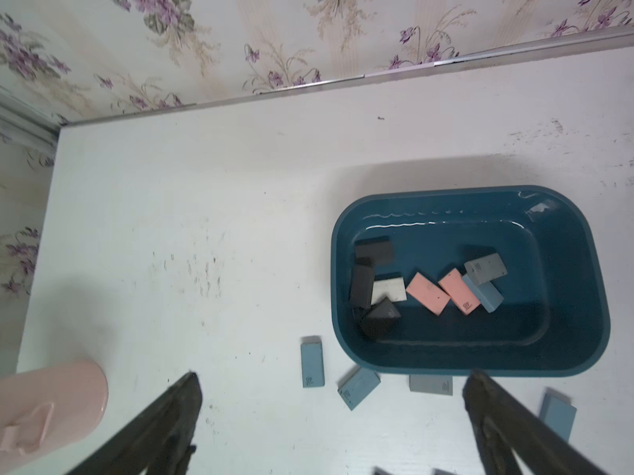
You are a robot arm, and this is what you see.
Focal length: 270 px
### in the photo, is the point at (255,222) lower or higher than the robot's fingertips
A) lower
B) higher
B)

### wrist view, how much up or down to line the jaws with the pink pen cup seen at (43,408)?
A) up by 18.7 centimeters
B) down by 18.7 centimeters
B)

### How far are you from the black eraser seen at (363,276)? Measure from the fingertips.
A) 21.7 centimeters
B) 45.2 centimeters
A)

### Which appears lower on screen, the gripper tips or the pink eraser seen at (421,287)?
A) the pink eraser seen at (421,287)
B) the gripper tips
B)

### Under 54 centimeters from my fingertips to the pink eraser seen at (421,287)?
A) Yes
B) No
A)

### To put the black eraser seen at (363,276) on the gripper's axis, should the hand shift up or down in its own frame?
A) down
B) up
A)

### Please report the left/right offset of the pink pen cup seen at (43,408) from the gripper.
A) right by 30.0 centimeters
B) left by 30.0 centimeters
B)

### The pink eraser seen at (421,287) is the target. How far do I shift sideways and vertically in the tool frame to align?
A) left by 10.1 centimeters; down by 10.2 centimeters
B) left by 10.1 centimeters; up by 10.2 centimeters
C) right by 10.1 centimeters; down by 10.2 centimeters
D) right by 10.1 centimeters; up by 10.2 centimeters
C)

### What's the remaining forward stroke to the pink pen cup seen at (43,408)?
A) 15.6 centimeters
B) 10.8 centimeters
B)

